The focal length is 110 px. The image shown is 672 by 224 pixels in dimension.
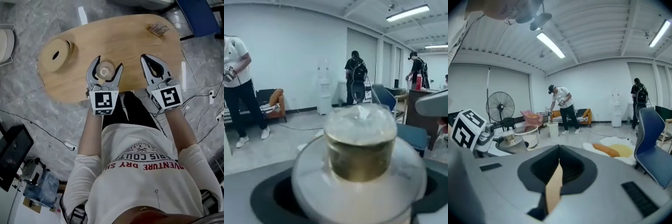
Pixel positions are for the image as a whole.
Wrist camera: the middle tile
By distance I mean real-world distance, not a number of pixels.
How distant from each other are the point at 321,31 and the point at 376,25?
7.265 ft

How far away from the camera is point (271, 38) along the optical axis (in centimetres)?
220.3

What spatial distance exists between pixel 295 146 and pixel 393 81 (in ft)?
16.70

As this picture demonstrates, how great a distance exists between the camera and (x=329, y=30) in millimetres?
2773

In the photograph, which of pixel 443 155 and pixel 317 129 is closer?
pixel 443 155

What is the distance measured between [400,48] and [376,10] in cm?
306.3

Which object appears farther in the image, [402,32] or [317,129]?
[402,32]

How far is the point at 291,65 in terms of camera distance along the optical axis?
2619mm

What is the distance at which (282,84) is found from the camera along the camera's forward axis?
2.65 metres

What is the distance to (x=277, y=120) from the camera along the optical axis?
7.898 feet

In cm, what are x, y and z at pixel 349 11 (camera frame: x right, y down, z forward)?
(23.4, -276.4, 232.7)

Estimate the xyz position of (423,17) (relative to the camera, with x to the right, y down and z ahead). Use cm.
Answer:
(257.3, -295.3, 200.3)

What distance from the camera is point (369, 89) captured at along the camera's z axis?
3431 mm

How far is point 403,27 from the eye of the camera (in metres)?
2.77

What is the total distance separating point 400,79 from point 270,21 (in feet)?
19.30

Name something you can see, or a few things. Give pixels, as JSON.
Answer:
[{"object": "small container", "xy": [358, 146]}]

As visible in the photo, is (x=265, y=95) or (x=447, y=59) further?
(x=447, y=59)

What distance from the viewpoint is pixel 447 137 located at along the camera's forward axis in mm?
1205
